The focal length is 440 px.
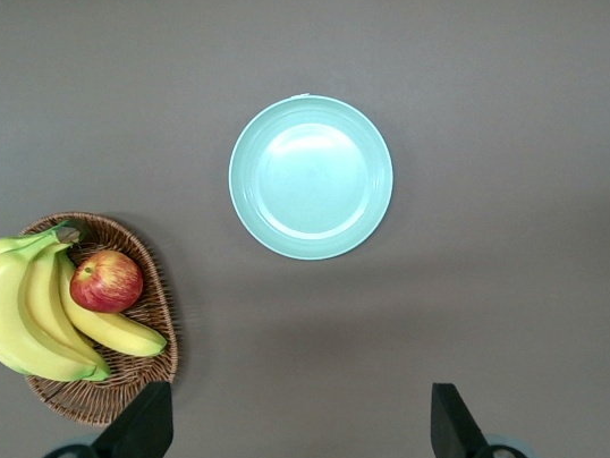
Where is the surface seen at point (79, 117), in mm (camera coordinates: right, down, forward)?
(-283, -141, 568)

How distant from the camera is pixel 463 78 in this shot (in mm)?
524

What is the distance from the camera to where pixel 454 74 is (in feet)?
1.720

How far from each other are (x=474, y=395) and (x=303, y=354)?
23.2 cm

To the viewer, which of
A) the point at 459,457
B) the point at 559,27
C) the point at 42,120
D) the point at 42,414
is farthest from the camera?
the point at 42,414

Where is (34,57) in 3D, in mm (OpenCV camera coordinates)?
(-337, -215, 565)

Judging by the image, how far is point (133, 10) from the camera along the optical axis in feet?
1.799

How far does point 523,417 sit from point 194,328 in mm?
451

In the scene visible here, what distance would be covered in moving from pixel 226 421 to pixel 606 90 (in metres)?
0.645

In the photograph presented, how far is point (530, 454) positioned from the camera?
564 millimetres

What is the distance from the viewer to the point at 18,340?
1.600 feet

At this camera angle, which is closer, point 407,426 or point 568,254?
point 568,254

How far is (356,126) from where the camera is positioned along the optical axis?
529 millimetres

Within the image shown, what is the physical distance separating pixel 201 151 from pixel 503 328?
449 mm

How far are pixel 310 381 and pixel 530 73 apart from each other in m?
0.479

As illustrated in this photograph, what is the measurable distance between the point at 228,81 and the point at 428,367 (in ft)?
1.463

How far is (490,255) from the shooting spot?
544 mm

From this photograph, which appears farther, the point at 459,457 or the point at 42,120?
the point at 42,120

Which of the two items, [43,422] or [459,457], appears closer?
[459,457]

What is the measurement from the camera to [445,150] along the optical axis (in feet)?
1.755

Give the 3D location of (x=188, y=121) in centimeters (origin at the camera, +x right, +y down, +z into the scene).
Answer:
(-14.5, -13.4, 55.7)

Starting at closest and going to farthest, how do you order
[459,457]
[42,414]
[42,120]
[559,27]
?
1. [459,457]
2. [559,27]
3. [42,120]
4. [42,414]

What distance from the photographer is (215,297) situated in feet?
1.903
